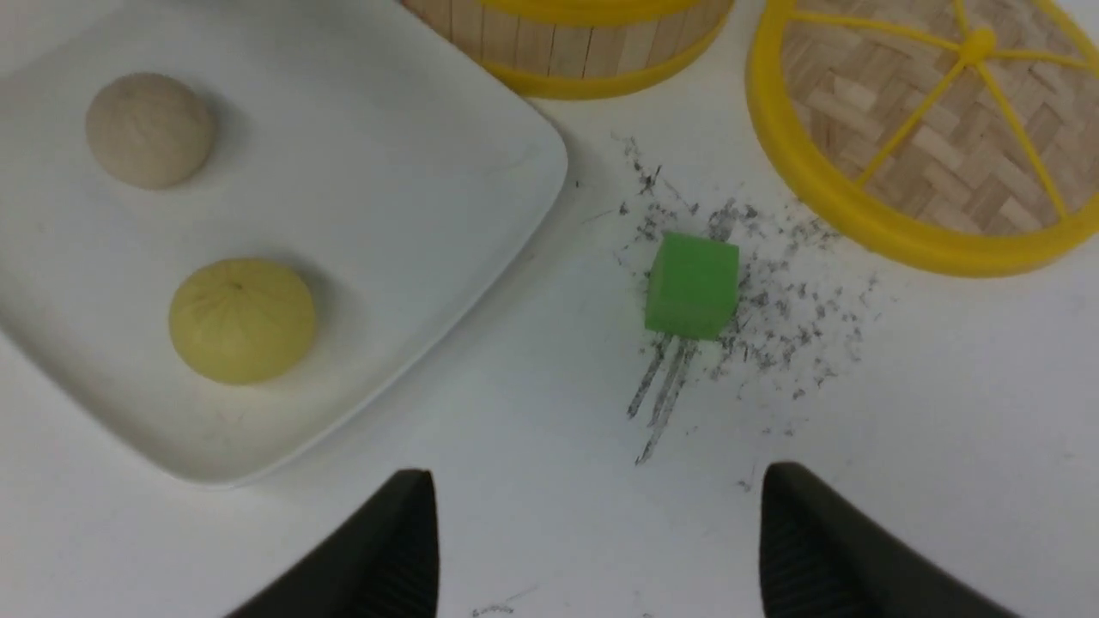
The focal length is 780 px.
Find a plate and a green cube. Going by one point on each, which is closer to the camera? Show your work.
Plate: at (379, 181), depth ≈ 38.8 cm
Green cube: at (692, 277), depth ≈ 35.2 cm
Compare the depths: 35.2 < 38.8
Closer: green cube
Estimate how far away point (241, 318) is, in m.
0.310
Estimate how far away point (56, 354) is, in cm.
33.5
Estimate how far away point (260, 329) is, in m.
0.312
